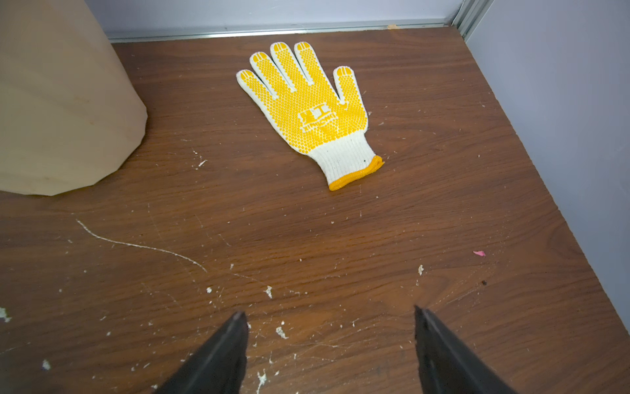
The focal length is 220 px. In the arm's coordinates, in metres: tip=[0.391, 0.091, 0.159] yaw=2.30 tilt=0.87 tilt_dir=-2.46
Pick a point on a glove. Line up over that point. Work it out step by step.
Glove: pixel (306, 106)
Going straight down, the gripper lands at: (317, 310)
Offset right in the image: about -0.019 m
Offset up in the image: about 0.232 m
Image right, in the arm's axes = (cos(yaw), sin(yaw)) = (cos(2.30), sin(2.30)) = (-0.666, 0.746)
Image up, in the arm's axes = (-sin(yaw), cos(yaw)) = (-0.746, -0.666)
Move = offset right * image right + offset up * image up = -0.019 * (-0.666, 0.746) + 0.232 * (-0.746, -0.666) = (-0.160, -0.169) m
Target = tip + move = (0.391, 0.091) + (-0.160, -0.169) = (0.231, -0.078) m
Length of the move = sqrt((-0.160)^2 + (-0.169)^2) = 0.233 m
Already lined up (within 0.02 m)? 0.233 >= 0.02, so no
